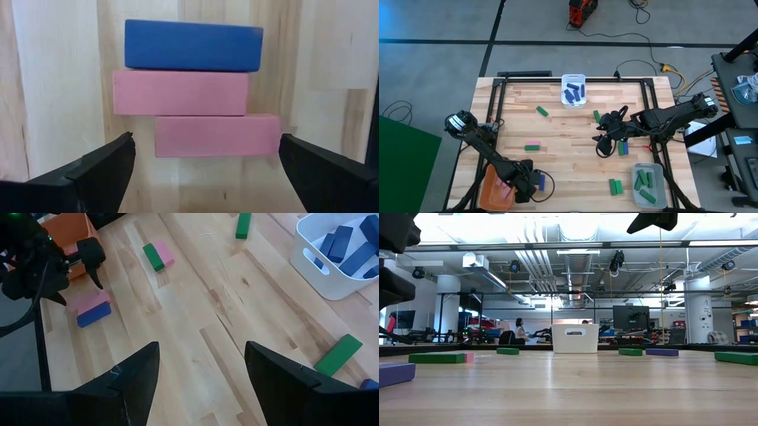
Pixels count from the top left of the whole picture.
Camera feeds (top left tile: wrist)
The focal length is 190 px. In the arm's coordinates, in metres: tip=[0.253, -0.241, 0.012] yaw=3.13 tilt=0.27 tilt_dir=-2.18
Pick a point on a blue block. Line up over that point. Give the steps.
Blue block: at (193, 46)
Spot straight below the gripper: (208, 141)
Offset right in the picture ≈ -0.009 m
Offset up in the picture ≈ 0.053 m
Picture right, in the arm's axes = (cos(yaw), sin(yaw)) = (cos(3.13), sin(3.13)) = (-1.000, 0.012)
Picture up, in the arm's axes = (-sin(yaw), cos(yaw)) = (-0.012, -1.000)
Move = offset right × picture right + offset up × picture up = -0.009 × (-1.000, 0.012) + 0.053 × (-0.012, -1.000) = (0.008, -0.053) m
Goal = tip + move = (0.253, -0.241) + (0.008, -0.053) = (0.261, -0.294) m
Distance to move = √(0.008² + (-0.053)²) = 0.054 m
Lined up to begin with (within 0.02 m)? 0.054 ≥ 0.02, so no
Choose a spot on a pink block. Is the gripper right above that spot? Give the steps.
Pink block: at (180, 93)
Spot straight below the gripper: (208, 141)
Offset right in the picture ≈ -0.016 m
Offset up in the picture ≈ 0.028 m
Picture right, in the arm's axes = (cos(yaw), sin(yaw)) = (cos(3.13), sin(3.13)) = (-1.000, 0.012)
Picture up, in the arm's axes = (-sin(yaw), cos(yaw)) = (-0.012, -1.000)
Move = offset right × picture right + offset up × picture up = -0.016 × (-1.000, 0.012) + 0.028 × (-0.012, -1.000) = (0.016, -0.028) m
Goal = tip + move = (0.253, -0.241) + (0.016, -0.028) = (0.269, -0.269) m
Distance to move = √(0.016² + (-0.028)²) = 0.032 m
Lined up (within 0.02 m)? 0.032 ≥ 0.02, so no
